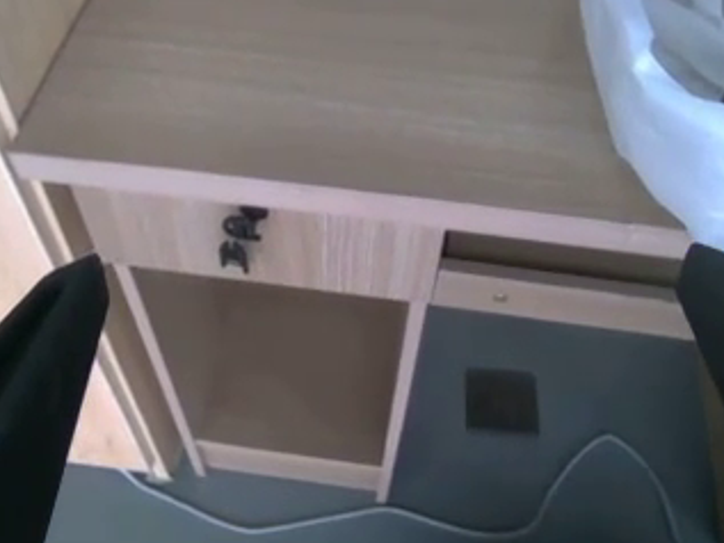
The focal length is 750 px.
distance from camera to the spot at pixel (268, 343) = 43.6 inches
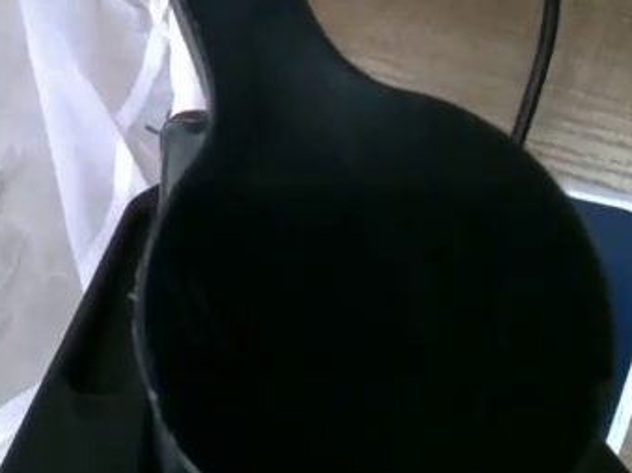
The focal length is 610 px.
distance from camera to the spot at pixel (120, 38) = 10.3 inches
